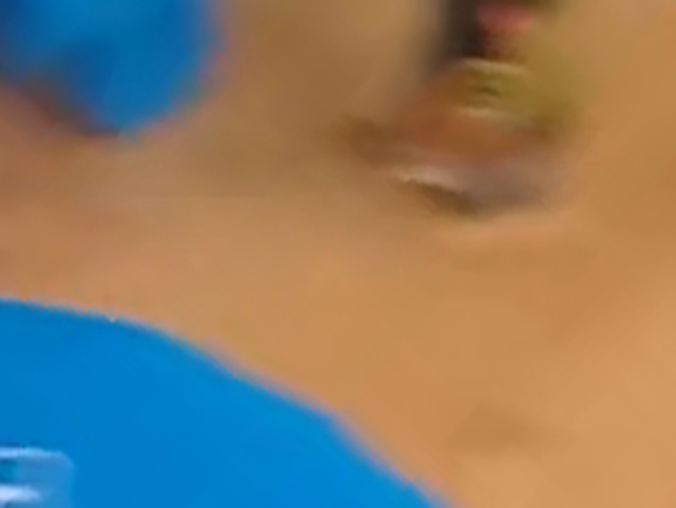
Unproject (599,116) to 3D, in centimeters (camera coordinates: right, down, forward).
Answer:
(10.2, -5.3, 73.0)

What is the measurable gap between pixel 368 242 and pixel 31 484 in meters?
0.168

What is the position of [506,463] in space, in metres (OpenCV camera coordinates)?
(0.056, 0.069, 0.630)

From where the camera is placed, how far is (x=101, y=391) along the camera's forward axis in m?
0.591

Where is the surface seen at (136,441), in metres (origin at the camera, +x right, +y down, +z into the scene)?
(-0.060, 0.056, 0.579)

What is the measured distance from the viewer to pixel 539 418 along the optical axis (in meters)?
0.646

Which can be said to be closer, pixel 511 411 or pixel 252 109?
pixel 511 411

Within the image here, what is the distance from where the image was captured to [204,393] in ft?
1.903

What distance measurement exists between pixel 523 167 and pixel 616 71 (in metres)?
0.060

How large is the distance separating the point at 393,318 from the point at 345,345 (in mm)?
22

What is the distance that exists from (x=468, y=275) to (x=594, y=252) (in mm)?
49

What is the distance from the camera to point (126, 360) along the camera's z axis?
59.4 cm

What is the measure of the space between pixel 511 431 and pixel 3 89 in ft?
1.007

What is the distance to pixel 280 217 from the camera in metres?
0.702

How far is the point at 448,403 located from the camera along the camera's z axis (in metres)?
0.647

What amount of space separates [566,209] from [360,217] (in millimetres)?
77

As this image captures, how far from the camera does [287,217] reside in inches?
27.63

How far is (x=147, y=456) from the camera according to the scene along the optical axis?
57.6 centimetres

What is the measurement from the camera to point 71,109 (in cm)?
84.6
